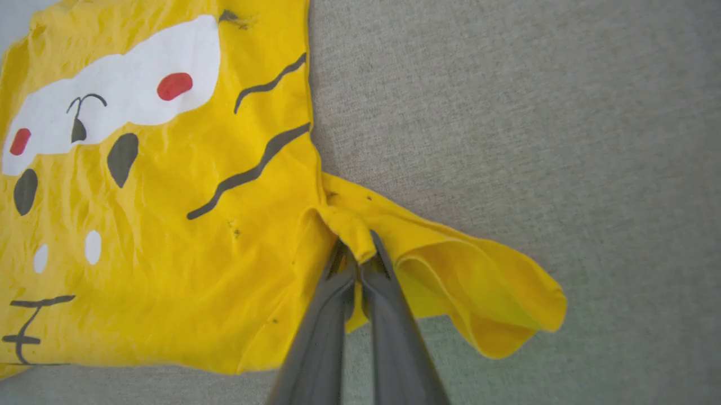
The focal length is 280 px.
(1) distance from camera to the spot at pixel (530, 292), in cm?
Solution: That's 9.3 centimeters.
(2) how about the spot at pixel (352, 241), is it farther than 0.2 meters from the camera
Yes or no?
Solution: No
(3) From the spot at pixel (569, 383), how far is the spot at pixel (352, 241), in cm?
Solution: 9.4 centimeters
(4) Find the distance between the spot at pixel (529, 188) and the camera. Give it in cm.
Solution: 10.4 centimeters or so.
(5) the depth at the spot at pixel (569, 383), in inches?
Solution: About 3.8 inches from the camera.
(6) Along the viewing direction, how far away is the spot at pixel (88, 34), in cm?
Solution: The camera is 19.1 centimeters from the spot at pixel (88, 34).
